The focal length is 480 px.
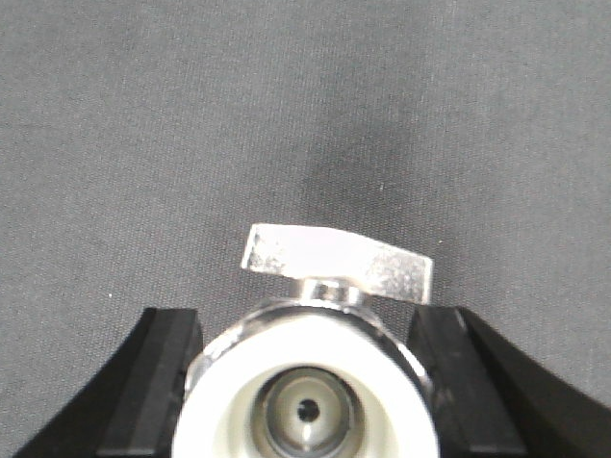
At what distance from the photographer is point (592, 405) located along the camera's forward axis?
80mm

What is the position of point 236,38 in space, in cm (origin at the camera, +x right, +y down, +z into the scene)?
(-4.6, -12.8, 31.5)

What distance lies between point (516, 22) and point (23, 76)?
1.083 ft

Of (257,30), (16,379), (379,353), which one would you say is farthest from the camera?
(257,30)

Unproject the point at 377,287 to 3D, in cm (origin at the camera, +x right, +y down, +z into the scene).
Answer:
(1.8, 1.4, 11.8)

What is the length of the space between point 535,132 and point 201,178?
0.209 m

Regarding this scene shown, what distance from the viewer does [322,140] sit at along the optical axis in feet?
0.979

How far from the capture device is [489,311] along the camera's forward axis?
278 millimetres

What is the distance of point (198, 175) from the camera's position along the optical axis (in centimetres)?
29.9

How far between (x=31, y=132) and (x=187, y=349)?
0.276 metres

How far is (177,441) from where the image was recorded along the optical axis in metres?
0.089

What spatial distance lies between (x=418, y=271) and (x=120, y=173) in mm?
235

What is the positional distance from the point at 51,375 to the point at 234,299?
0.377 feet

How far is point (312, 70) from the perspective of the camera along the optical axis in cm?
30.8

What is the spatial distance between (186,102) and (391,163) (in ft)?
0.454

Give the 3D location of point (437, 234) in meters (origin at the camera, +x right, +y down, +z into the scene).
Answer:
(0.079, 0.003, 0.286)

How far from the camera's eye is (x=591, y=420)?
0.244 feet

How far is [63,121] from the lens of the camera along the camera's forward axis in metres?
0.312

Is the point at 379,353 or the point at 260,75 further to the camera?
the point at 260,75

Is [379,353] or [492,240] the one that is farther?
[492,240]

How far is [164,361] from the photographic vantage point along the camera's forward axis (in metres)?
0.096

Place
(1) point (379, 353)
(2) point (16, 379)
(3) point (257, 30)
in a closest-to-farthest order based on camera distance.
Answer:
(1) point (379, 353) → (2) point (16, 379) → (3) point (257, 30)

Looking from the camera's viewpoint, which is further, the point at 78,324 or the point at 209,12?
the point at 209,12
